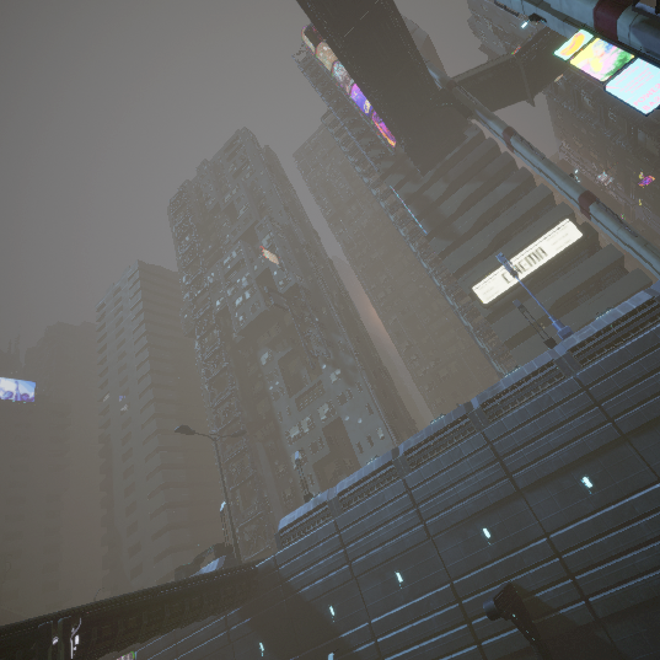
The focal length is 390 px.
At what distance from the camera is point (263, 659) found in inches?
1113

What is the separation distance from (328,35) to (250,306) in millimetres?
35206

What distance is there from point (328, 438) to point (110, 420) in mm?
51180

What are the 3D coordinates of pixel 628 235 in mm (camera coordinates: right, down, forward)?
(18754, -5973, 23368)

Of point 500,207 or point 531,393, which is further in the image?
point 500,207

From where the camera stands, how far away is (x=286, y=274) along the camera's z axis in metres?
54.4

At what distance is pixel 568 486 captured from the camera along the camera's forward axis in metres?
20.1

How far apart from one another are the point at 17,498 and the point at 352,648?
77.6 metres

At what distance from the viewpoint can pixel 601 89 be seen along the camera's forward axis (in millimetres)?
36516

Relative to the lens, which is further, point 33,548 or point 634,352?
point 33,548

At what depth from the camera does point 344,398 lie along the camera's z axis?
1851 inches

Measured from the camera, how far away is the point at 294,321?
170 ft

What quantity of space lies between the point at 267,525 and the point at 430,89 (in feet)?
160

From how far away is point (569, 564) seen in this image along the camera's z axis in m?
19.1

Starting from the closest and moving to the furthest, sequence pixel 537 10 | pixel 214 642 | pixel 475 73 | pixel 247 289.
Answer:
pixel 537 10, pixel 214 642, pixel 475 73, pixel 247 289

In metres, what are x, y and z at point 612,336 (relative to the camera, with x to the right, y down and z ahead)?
(15.50, 0.30, 20.69)

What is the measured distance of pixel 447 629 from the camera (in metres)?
21.9

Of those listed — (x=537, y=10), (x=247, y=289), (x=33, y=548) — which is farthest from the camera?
(x=33, y=548)

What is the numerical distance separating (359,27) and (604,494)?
118 feet

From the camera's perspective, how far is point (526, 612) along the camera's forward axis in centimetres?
1947

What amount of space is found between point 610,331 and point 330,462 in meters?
34.5

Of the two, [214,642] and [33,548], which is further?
[33,548]

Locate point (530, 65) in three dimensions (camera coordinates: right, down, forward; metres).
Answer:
(18.61, -24.59, 34.42)
